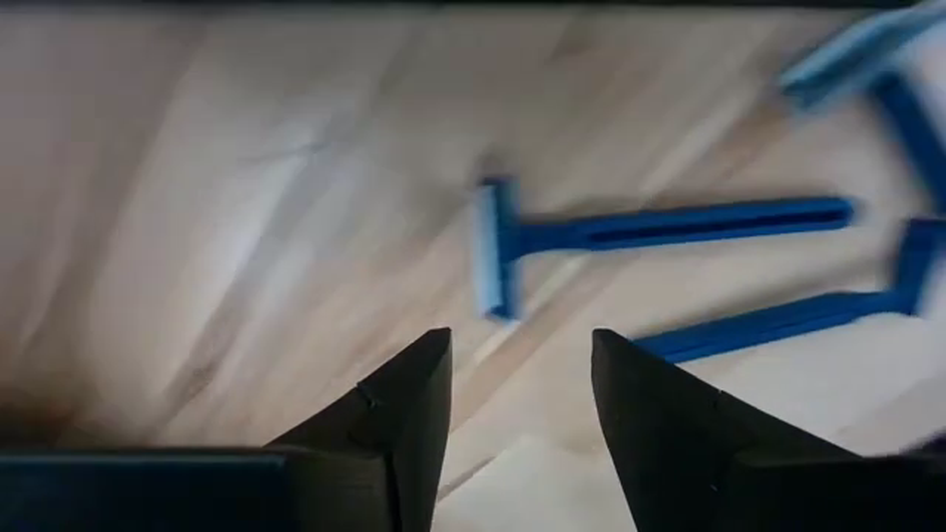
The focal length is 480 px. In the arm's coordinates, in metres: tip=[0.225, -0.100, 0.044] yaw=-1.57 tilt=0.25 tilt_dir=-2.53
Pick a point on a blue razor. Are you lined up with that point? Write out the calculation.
Blue razor: pixel (513, 238)
Where the gripper would land: (492, 269)
Gap right in the image: about 0.007 m
Gap up in the image: about 0.007 m
Image right, in the arm's axes = (cos(yaw), sin(yaw)) = (cos(-1.57), sin(-1.57)) = (0.001, -1.000)
Image up, in the arm's axes = (-sin(yaw), cos(yaw)) = (1.000, 0.001)
Move = gap right * image right + gap up * image up = 0.007 * (0.001, -1.000) + 0.007 * (1.000, 0.001) = (0.007, -0.007) m
New position = tip + move = (0.225, -0.100) + (0.007, -0.007) = (0.232, -0.107) m
Length of the move = sqrt(0.007^2 + (-0.007)^2) = 0.010 m
Lined up (within 0.02 m)? 0.010 < 0.02, so yes
